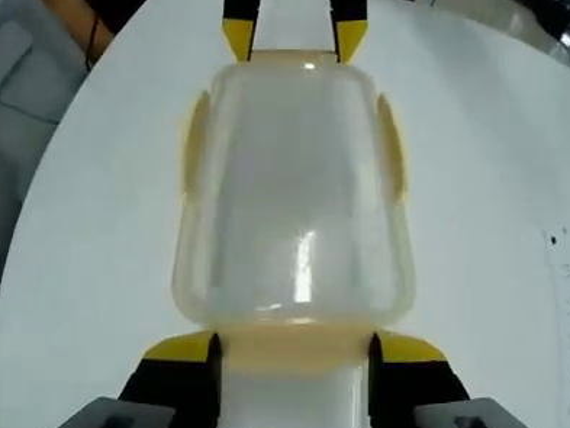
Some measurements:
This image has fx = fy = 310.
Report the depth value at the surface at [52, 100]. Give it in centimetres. About 29.1 centimetres from the camera.
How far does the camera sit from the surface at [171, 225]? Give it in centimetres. Estimated at 24.2 centimetres.
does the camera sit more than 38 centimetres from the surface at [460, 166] nope
